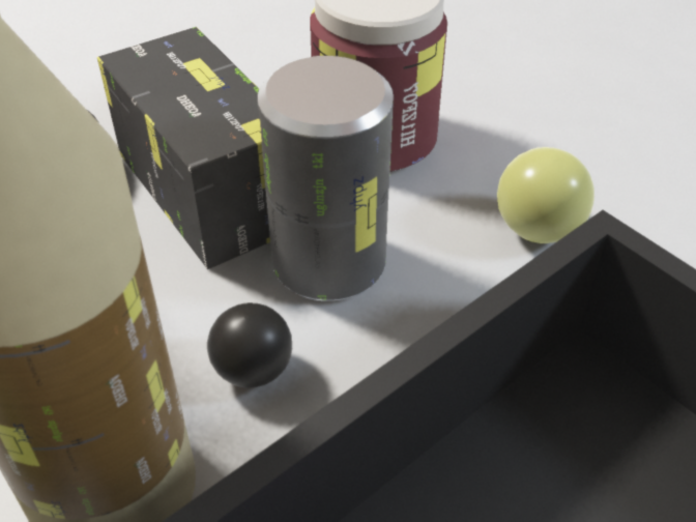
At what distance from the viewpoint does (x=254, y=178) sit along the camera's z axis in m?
0.478

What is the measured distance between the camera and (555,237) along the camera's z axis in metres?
0.494

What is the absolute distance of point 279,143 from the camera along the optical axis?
1.352 ft

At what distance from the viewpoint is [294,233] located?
0.449 m

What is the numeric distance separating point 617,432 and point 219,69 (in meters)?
0.302

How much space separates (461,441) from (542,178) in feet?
0.517

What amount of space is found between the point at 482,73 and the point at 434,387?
0.340 meters

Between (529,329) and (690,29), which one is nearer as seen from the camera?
(529,329)

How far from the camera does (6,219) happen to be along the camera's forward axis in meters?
0.244

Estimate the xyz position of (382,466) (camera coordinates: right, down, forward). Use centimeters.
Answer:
(1.6, 9.3, 38.8)

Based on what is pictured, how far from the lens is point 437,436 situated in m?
0.413

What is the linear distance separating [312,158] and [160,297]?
0.450 feet

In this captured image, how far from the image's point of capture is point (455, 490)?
0.399 metres

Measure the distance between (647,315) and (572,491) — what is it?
3.72 inches

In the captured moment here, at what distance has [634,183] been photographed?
21.94 inches

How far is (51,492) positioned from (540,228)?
291 mm

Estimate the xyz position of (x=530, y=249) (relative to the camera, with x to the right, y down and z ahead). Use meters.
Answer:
(0.110, -0.007, 0.515)

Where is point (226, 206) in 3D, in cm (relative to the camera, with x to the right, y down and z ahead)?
(-6.7, -3.0, 47.9)

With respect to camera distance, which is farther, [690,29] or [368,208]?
[690,29]

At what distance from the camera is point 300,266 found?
1.527 feet
